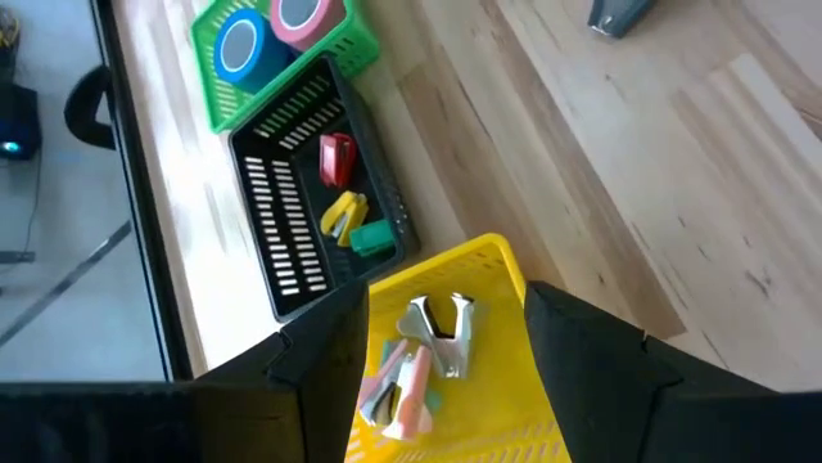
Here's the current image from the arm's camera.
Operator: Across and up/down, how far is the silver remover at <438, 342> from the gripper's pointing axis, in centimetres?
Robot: right: 0.4 cm, then down: 9.3 cm
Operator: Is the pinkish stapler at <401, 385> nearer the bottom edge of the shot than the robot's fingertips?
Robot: yep
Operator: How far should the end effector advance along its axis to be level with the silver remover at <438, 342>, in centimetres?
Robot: 12.0 cm
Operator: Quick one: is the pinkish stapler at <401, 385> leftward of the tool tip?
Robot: yep
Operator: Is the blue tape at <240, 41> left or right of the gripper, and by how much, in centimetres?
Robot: left: 14.9 cm
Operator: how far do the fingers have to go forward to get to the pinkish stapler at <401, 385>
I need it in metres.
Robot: 0.107 m
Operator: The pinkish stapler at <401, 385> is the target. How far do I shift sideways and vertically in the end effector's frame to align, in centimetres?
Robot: left: 1.8 cm, then down: 11.4 cm
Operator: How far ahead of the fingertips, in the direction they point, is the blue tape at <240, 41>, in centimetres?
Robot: 26.3 cm
